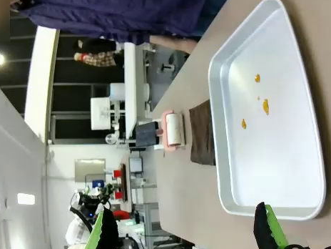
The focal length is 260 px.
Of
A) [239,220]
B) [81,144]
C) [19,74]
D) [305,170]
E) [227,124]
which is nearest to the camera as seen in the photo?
[305,170]

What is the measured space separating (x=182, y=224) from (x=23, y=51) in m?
6.323

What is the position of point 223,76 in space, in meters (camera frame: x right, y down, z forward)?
(0.135, -0.112, 0.594)

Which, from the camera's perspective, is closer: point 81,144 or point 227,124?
point 227,124

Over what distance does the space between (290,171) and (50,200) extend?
6278mm

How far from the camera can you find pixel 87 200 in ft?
3.769

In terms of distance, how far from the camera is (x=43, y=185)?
17.700 ft

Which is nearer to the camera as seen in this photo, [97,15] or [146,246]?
[97,15]

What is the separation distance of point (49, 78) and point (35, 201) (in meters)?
2.922

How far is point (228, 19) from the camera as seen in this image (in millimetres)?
573

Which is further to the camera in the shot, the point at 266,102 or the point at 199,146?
the point at 199,146

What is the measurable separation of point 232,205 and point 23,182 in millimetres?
4447

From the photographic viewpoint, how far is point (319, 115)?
1.036 ft

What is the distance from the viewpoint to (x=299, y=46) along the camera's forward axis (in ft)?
1.147

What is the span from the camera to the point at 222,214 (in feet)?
1.972

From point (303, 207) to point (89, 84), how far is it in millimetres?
6753

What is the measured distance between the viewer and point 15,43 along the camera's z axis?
5.586m

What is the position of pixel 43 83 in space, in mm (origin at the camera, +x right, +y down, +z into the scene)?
(-2943, -1006, 5775)

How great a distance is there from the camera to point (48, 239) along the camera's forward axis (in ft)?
16.694

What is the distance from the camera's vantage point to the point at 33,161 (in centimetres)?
480.9

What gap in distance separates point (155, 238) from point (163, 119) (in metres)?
1.790

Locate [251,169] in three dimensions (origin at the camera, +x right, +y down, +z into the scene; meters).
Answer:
(0.167, 0.086, 0.483)

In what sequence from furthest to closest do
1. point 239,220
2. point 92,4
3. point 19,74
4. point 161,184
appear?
point 19,74
point 161,184
point 92,4
point 239,220
